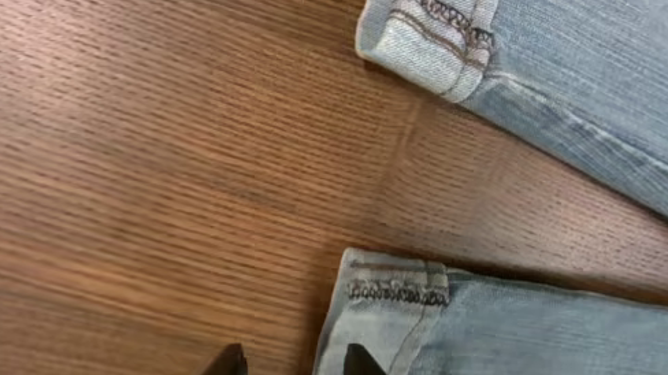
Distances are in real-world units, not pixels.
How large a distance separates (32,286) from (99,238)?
27 millimetres

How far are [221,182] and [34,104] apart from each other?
0.059m

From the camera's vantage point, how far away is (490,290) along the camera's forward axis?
16.3cm

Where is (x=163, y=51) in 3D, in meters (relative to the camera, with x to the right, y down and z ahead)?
(-0.050, -0.040, 0.129)

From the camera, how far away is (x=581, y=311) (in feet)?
0.569

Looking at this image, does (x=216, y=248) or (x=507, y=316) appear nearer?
(x=216, y=248)

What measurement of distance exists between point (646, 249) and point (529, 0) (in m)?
0.104

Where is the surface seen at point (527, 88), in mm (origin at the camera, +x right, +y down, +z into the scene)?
(64, -33, 154)

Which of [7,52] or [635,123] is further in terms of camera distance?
[635,123]

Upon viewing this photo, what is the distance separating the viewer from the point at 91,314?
0.451 feet

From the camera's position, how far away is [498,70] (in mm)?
150

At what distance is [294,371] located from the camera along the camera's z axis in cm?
15.5

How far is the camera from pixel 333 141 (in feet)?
0.474

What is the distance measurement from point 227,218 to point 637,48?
14.9cm

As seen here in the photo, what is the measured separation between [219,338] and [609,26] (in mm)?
168

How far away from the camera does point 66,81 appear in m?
0.125

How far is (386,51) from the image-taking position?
0.139 m

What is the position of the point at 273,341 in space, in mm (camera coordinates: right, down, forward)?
(-21, 54, 152)

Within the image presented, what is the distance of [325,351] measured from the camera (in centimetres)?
15.5

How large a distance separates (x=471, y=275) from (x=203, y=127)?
0.106 meters
